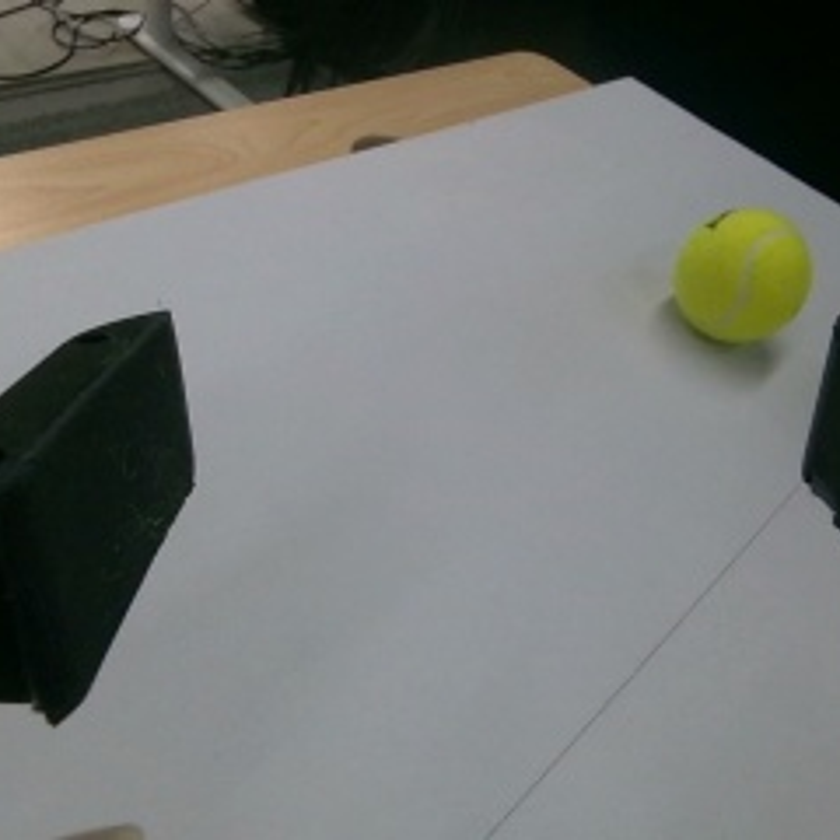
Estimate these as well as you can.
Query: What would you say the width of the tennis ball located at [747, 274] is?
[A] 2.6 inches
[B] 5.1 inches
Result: [A] 2.6 inches
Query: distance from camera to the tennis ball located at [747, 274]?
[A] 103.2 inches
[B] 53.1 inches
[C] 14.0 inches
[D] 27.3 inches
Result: [C] 14.0 inches
